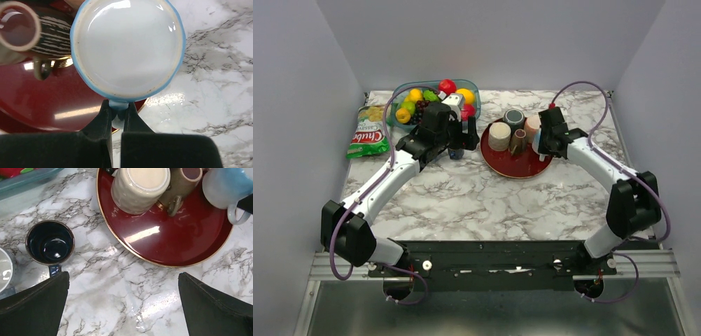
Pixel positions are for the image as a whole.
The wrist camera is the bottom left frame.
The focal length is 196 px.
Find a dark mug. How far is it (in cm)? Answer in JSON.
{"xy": [49, 242], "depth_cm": 32.1}
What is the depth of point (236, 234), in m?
0.444
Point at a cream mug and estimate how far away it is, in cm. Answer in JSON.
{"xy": [139, 177], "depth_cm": 30.0}
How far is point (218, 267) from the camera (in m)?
0.421
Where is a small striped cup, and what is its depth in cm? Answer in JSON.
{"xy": [182, 180], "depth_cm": 32.5}
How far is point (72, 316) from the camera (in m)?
0.334
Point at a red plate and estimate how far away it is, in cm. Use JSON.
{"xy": [169, 237], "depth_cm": 39.5}
